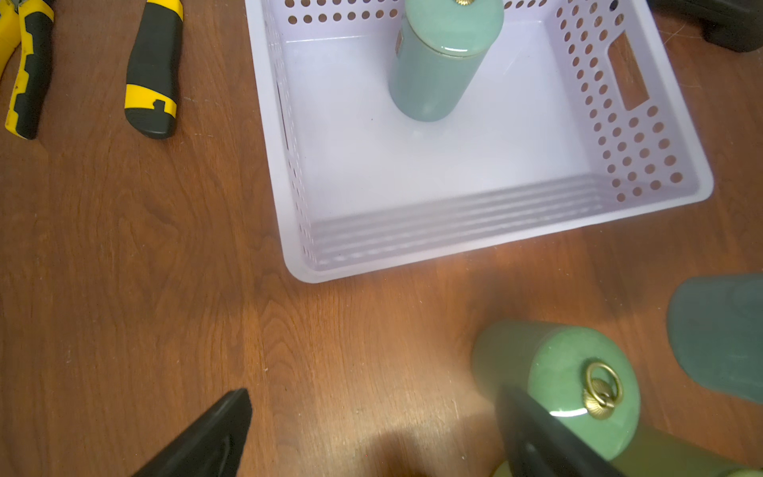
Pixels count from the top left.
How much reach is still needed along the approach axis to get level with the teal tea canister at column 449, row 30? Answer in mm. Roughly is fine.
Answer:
184
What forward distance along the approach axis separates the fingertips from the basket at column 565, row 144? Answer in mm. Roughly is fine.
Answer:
249
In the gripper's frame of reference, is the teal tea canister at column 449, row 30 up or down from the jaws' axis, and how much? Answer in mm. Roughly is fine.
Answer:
up by 131
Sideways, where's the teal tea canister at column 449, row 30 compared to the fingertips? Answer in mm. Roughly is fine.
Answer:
right by 55
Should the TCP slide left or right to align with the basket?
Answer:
right
